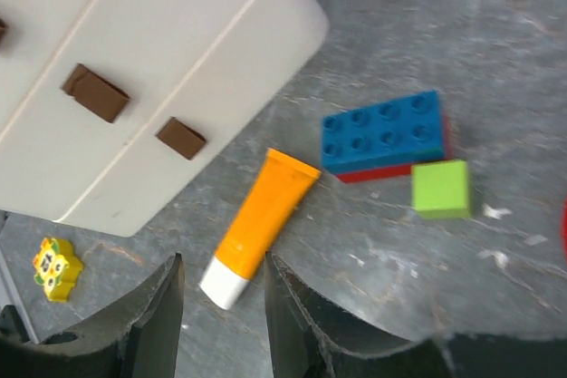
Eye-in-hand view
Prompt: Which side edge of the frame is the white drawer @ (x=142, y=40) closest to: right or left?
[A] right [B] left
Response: B

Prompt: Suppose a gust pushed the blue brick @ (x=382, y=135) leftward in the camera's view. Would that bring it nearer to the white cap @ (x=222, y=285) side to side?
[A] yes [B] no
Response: A

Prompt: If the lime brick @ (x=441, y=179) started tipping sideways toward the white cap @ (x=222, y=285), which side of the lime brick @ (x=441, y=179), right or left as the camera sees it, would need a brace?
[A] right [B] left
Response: B

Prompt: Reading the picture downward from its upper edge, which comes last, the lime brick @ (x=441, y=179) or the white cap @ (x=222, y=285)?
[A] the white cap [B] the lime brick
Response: A

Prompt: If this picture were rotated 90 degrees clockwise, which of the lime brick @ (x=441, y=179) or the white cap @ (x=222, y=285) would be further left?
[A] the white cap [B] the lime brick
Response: A

